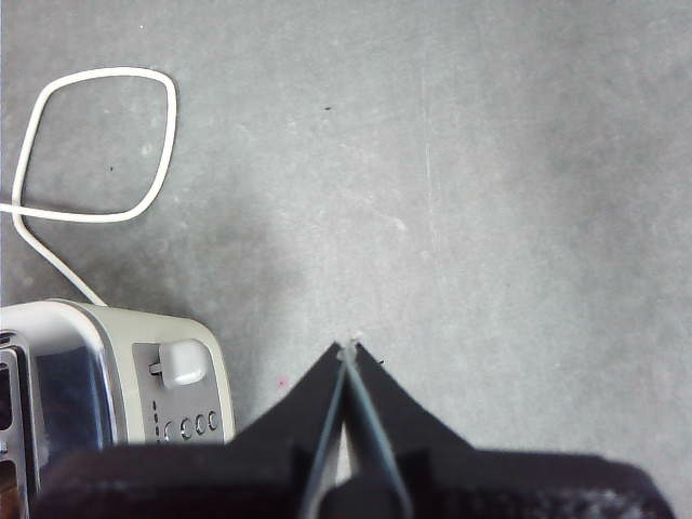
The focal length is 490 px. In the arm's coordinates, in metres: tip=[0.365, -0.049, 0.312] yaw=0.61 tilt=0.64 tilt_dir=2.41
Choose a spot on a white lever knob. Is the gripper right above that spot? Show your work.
White lever knob: at (182, 364)
Where the gripper would land: (407, 373)
Error right in the picture ≈ -0.135 m
Error up in the picture ≈ 0.002 m
Picture right, in the arm's axes = (cos(yaw), sin(yaw)) = (cos(0.61), sin(0.61)) = (0.820, 0.573)
Picture up, in the arm's axes = (-sin(yaw), cos(yaw)) = (-0.573, 0.820)
Move = error right × picture right + error up × picture up = -0.135 × (0.820, 0.573) + 0.002 × (-0.573, 0.820) = (-0.112, -0.076) m
Goal = tip + move = (0.365, -0.049) + (-0.112, -0.076) = (0.253, -0.125) m
Length of the move = √((-0.112)² + (-0.076)²) = 0.135 m
Lined up (within 0.02 m)? 0.135 ≥ 0.02, so no
